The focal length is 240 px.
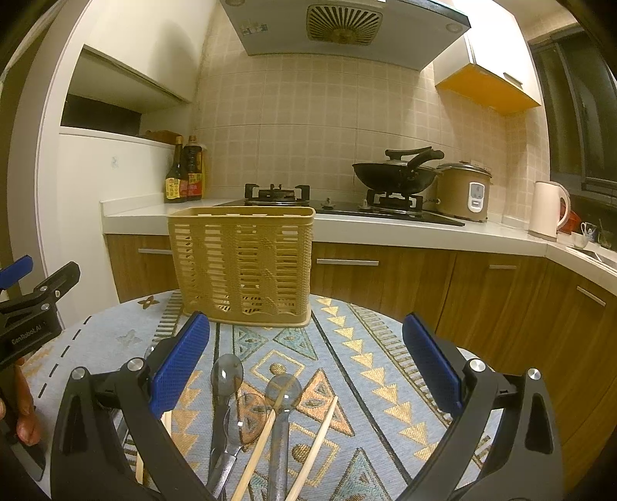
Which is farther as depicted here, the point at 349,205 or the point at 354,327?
the point at 349,205

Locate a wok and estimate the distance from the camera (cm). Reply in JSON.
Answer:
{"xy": [397, 173], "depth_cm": 68.8}

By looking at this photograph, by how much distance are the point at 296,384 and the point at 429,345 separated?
0.173 meters

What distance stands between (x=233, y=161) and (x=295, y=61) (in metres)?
0.606

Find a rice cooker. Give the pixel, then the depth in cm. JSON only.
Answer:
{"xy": [462, 192], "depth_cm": 82.2}

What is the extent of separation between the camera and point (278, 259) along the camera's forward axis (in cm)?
27.5

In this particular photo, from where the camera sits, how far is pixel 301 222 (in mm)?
261

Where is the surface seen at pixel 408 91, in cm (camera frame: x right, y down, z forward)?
(51.1, -81.5, 92.4)

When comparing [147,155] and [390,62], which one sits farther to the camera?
[390,62]

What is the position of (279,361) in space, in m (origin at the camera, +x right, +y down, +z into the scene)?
(-0.031, 0.121, 0.241)

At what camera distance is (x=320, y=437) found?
150 millimetres

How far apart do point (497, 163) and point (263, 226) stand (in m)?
1.463

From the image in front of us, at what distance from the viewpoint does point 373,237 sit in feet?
1.693

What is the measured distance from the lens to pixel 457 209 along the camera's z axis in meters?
0.862

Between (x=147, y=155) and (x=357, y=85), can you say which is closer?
(x=147, y=155)

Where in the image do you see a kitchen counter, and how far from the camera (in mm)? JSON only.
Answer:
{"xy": [385, 227], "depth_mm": 509}

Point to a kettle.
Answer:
(547,210)

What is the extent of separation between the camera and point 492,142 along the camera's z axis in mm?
963

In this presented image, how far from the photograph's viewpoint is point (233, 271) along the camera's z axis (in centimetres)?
27.9

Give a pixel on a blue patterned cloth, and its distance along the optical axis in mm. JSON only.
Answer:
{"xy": [366, 365], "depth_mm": 236}

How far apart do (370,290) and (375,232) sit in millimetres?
152

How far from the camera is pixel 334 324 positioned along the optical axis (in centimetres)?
31.4
